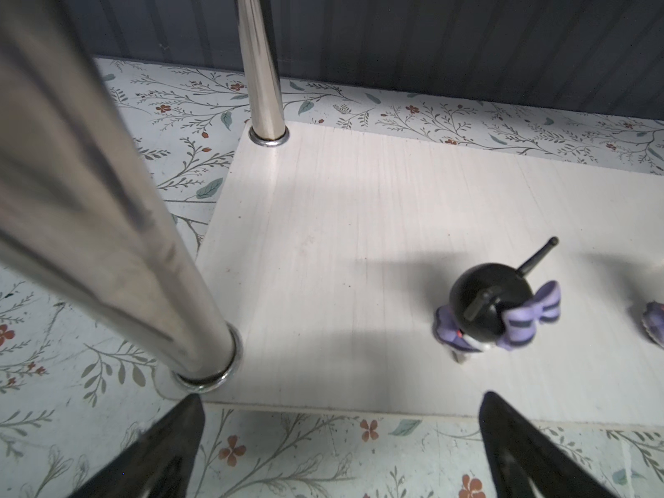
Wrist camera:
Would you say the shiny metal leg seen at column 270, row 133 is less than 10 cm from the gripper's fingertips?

no

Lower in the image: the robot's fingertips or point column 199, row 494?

point column 199, row 494

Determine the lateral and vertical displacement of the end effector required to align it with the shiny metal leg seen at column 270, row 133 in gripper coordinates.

left 5.0 cm, then up 6.6 cm

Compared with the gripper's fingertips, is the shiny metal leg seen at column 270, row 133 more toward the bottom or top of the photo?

top

